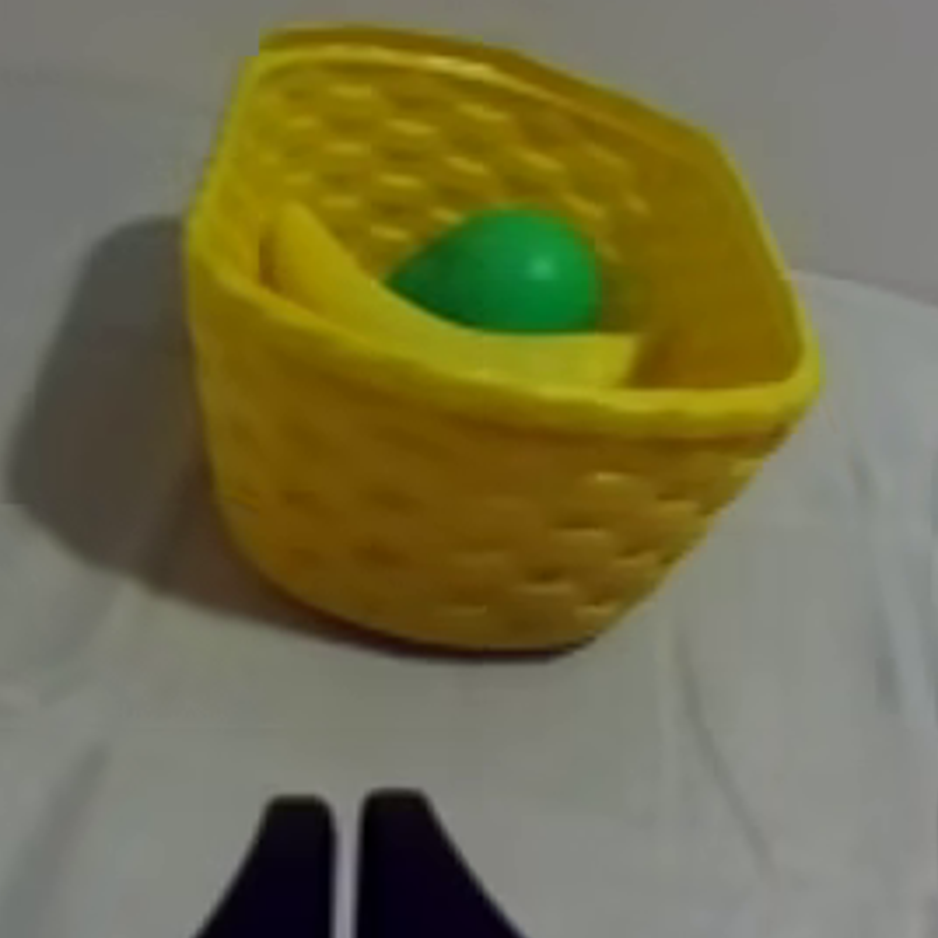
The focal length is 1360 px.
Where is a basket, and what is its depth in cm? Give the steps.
Position in the image: (467, 505)
Edges: (185, 248), (761, 457)
Size in pixels = sqrt((761 - 185)^2 + (457 - 248)^2) = 613 px
Real size: about 17.3 cm
Depth = focal length * real size / size in pixels = 1360 * 17.3 / 613 = 38.4 cm
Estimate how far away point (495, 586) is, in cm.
40.2
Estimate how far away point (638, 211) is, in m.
0.538
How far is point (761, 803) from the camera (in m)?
0.397
